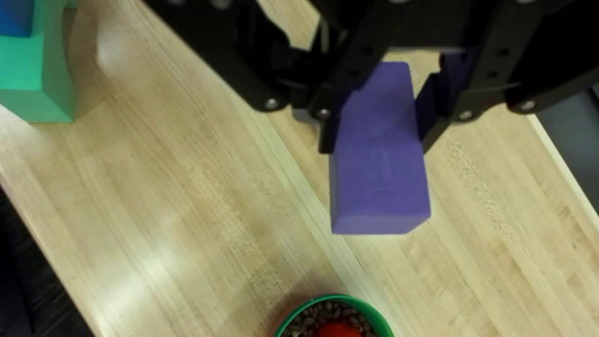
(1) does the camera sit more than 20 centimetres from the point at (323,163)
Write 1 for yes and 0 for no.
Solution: 1
